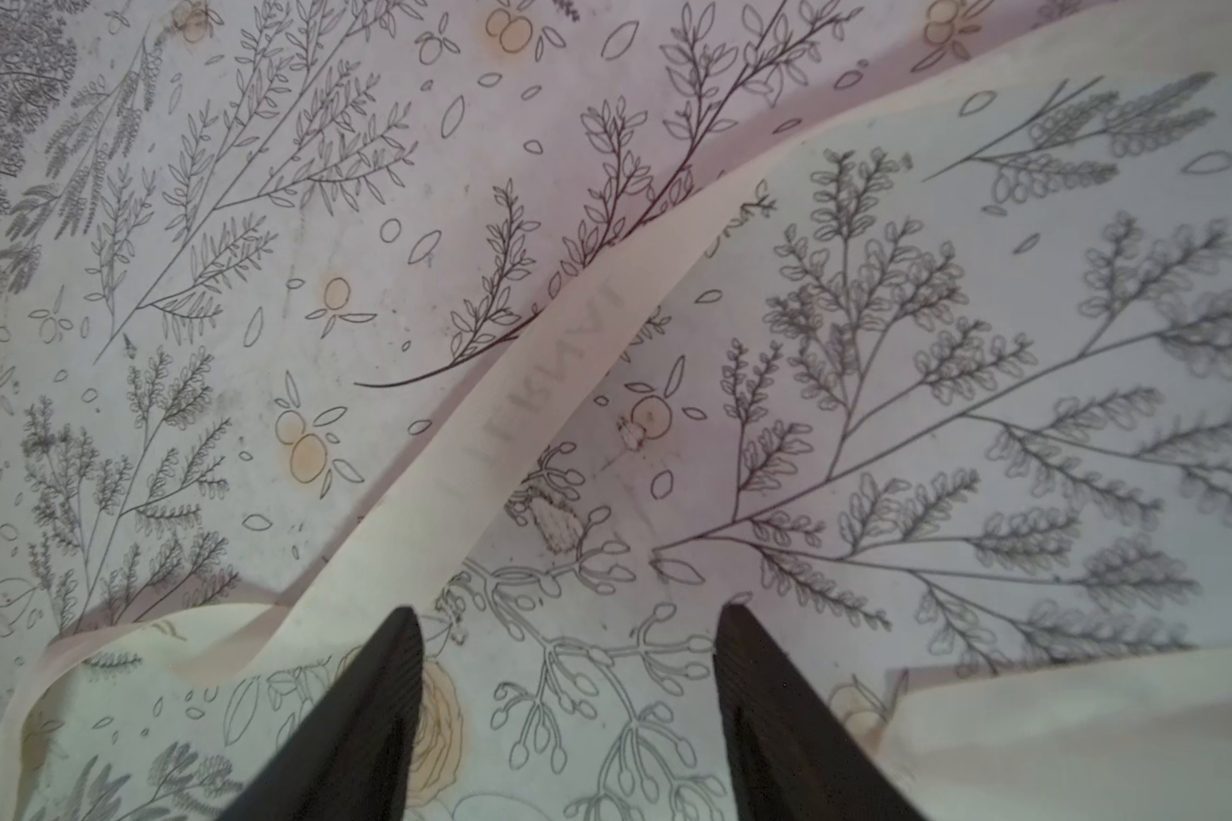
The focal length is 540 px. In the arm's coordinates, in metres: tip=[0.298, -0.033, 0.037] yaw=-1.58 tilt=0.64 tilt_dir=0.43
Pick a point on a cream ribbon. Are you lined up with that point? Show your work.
Cream ribbon: at (1195, 40)
Spot straight below the gripper: (601, 586)
Gap right in the image ~ 0.110 m
Gap up in the image ~ 0.098 m
Image right, in the arm's axes = (cos(yaw), sin(yaw)) = (cos(-1.58), sin(-1.58)) = (-0.009, -1.000)
Image up, in the arm's axes = (-sin(yaw), cos(yaw)) = (1.000, -0.009)
Move = gap right * image right + gap up * image up = 0.110 * (-0.009, -1.000) + 0.098 * (1.000, -0.009) = (0.097, -0.111) m
Target = tip + move = (0.298, -0.033) + (0.097, -0.111) = (0.395, -0.144) m
Length of the move = sqrt(0.097**2 + (-0.111)**2) = 0.147 m
Lined up (within 0.02 m)? 0.147 >= 0.02, so no
